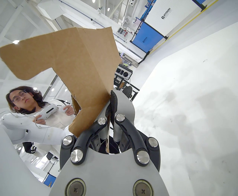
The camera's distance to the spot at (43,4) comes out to 2087mm.
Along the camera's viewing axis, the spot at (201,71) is 253mm out.
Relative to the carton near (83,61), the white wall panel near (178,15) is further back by 2090mm.
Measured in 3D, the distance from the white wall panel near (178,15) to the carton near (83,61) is 3422mm.
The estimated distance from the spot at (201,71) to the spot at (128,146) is 330mm.
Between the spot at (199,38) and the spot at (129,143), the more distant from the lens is the spot at (199,38).
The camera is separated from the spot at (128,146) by 73mm.
